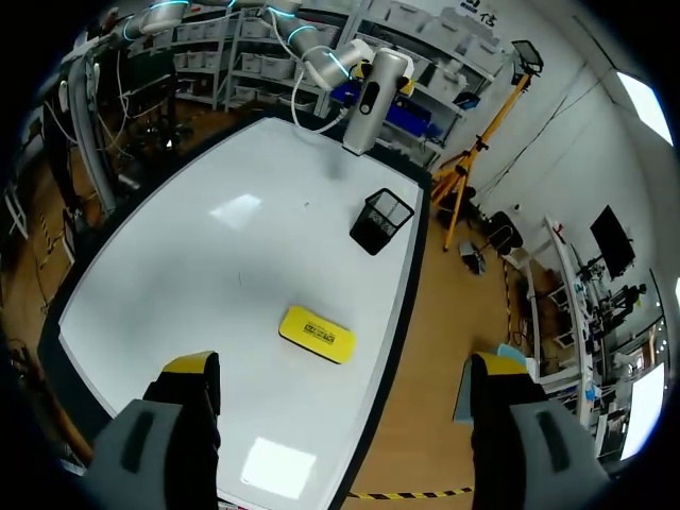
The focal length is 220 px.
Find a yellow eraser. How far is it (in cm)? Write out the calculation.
Location: (329, 340)
Edge pixels: (285, 318), (352, 352)
Size in pixels = √((352 − 285)² + (352 − 318)²) = 75 px
Actual size ≈ 10.8 cm
Depth = focal length × actual size ÷ size in pixels = 220 × 10.8 ÷ 75 = 31.7 cm
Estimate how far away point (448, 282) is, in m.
1.61
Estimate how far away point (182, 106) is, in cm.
181.2
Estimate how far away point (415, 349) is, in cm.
123.6
